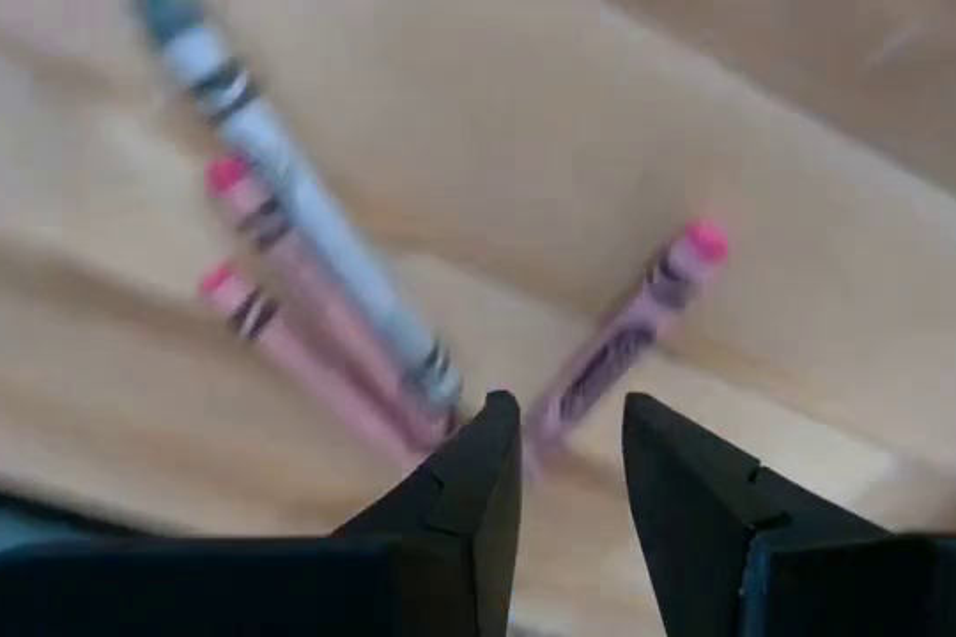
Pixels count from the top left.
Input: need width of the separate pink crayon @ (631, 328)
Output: 1.1 cm
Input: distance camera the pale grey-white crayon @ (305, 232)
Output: 10.2 cm
